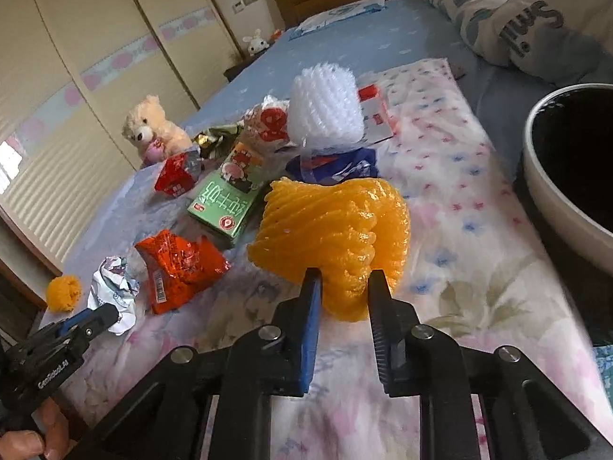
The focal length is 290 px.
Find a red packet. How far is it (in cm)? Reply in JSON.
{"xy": [177, 178], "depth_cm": 37.7}
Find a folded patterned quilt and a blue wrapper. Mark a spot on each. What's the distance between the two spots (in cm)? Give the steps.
Folded patterned quilt: pixel (548, 14), depth: about 27.7 cm
Blue wrapper: pixel (336, 166), depth: about 20.8 cm
Difference in the image plane: about 39.4 cm
Depth difference = 27.7 - 20.8 = 6.9 cm
Distance = sqrt(difference in the image plane^2 + depth difference^2) = sqrt(39.4^2 + 6.9^2) = 40.0 cm
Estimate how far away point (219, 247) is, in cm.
25.0
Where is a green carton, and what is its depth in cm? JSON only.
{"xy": [232, 194], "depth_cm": 24.4}
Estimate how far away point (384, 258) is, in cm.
12.9
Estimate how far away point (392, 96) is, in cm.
34.5
